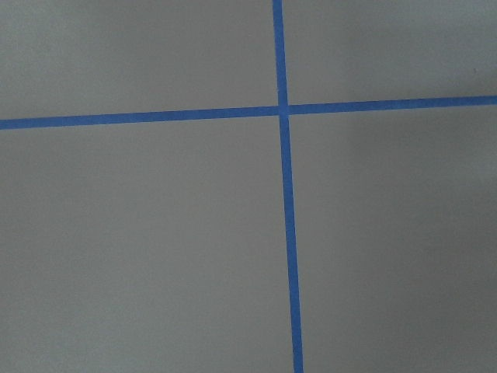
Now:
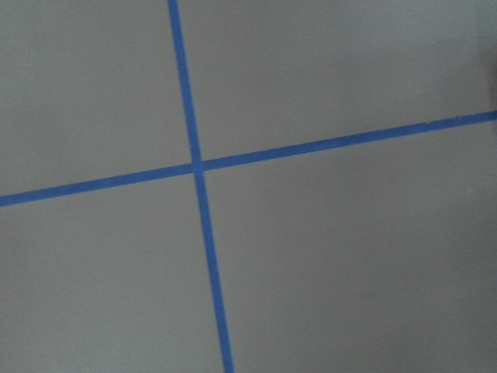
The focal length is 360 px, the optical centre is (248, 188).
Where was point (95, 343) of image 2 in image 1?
[164, 269]
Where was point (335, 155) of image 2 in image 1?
[416, 115]
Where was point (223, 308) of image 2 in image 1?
[291, 249]
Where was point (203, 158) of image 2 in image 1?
[289, 103]
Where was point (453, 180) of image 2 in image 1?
out of view
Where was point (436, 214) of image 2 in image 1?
out of view
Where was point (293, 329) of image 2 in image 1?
[356, 278]
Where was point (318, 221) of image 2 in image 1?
[392, 176]
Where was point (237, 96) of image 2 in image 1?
[329, 47]
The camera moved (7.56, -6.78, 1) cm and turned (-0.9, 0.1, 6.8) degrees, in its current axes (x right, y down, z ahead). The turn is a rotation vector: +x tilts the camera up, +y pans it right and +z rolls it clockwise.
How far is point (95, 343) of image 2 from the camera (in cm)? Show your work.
Same point in image 1: (164, 269)
Lens distortion: small
With the camera's turn undone = (164, 269) rotated by (0.9, -0.1, -6.8) degrees = (173, 272)
Disparity in x = 173 - 95 = 78 px
Pixels from centre = 173 - 248 = -75 px
Depth = (focal length * move right - pixels from centre * move ahead) / disparity = (360 * 7.56 - (-75) * 1) / 78 = (2721.6 - (-75)) / 78 = 2796.6 / 78 = 35.9 cm
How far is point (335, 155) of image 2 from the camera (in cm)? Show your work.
Same point in image 1: (416, 115)
Lens distortion: small
With the camera's turn undone = (416, 115) rotated by (0.9, -0.1, -6.8) degrees = (406, 90)
Disparity in x = 406 - 335 = 71 px
Pixels from centre = 406 - 248 = 158 px
Depth = (focal length * move right - pixels from centre * move ahead) / disparity = (360 * 7.56 - 158 * 1) / 71 = (2721.6 - 158) / 71 = 2563.6 / 71 = 36.1 cm
